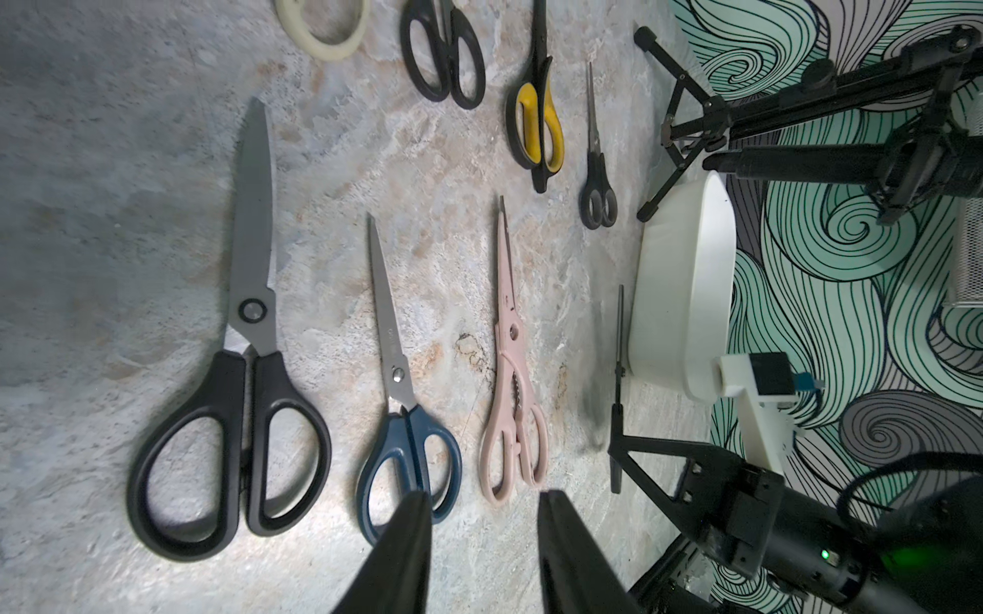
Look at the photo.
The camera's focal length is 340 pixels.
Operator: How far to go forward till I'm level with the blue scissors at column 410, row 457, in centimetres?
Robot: 8
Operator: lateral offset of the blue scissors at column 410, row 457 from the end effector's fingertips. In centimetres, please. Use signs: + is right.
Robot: -4
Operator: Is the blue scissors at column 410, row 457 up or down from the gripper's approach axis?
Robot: down
